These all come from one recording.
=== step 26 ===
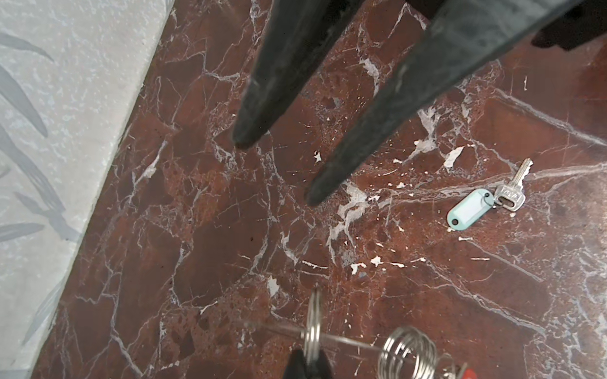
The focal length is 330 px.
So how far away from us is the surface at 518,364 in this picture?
273 mm.

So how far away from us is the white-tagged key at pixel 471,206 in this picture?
324 mm, roughly.

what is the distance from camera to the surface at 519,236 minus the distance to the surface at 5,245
Roughly -194 mm.

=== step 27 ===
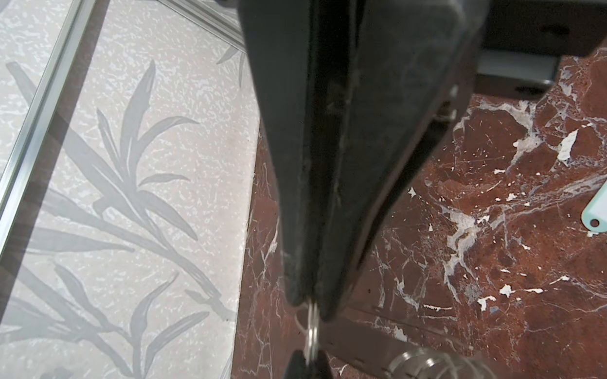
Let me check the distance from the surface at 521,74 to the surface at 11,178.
Approximately 614 mm.

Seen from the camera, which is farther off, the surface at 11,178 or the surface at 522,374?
The surface at 11,178 is deeper.

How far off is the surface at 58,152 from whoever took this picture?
The depth is 551 mm.

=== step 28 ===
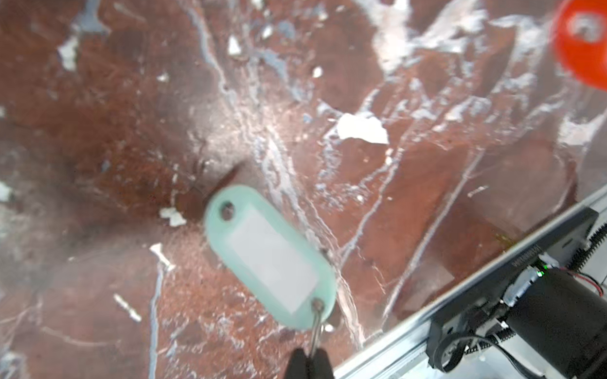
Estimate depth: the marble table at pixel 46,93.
Somewhere near 75 mm.

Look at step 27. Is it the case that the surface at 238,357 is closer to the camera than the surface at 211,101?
yes

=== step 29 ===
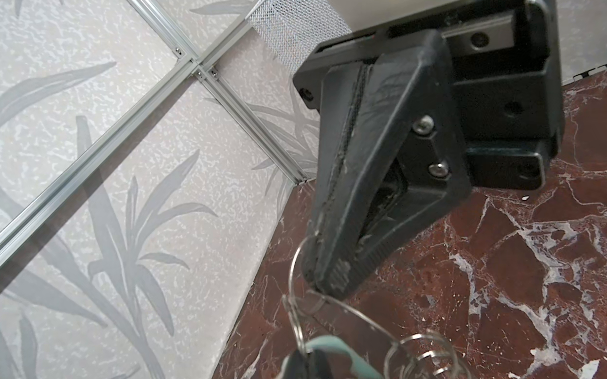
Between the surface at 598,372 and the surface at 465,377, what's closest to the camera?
The surface at 598,372, it seems.

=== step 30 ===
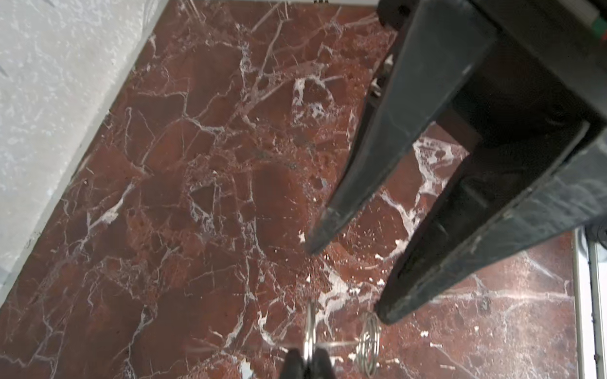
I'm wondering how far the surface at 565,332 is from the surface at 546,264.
Looks like 66 mm.

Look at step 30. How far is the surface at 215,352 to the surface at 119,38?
Best guess: 561 mm.

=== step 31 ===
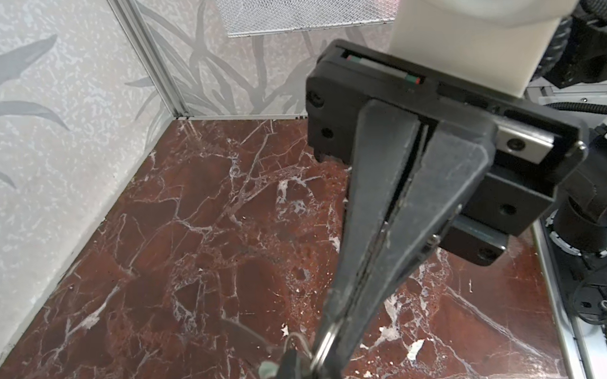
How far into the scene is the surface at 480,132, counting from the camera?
108 mm from the camera.

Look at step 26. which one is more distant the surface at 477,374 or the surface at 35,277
The surface at 35,277 is further away.

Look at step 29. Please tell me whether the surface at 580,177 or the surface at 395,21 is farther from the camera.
Looks like the surface at 580,177.

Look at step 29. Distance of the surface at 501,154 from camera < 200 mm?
yes

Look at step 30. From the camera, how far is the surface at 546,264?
Maybe 366 mm.

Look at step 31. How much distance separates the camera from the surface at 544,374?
About 342 mm.

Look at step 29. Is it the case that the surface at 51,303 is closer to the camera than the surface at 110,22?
yes

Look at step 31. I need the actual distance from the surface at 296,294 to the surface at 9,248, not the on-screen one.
Looks like 448 mm.

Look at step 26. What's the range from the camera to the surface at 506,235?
Roughly 306 mm from the viewpoint.

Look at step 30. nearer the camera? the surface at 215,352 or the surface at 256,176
That's the surface at 215,352.

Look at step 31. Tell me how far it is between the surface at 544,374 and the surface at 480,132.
Best guess: 363 mm.

